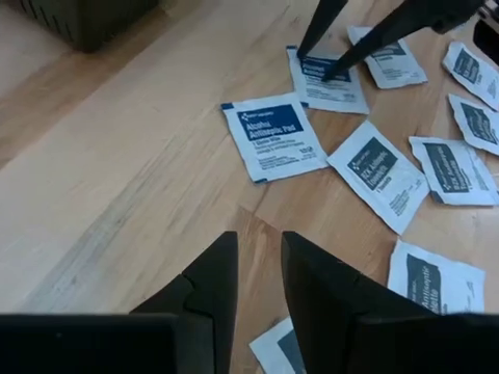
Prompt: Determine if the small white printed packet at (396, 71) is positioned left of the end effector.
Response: No.

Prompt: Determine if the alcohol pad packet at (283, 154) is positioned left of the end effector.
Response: No.

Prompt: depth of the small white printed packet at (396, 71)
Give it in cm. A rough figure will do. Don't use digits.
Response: Twenty-four centimetres.

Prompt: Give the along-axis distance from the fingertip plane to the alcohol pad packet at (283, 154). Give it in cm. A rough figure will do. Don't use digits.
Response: Eight centimetres.

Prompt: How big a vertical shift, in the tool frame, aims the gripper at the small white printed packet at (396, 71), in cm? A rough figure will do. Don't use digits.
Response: Five centimetres up.

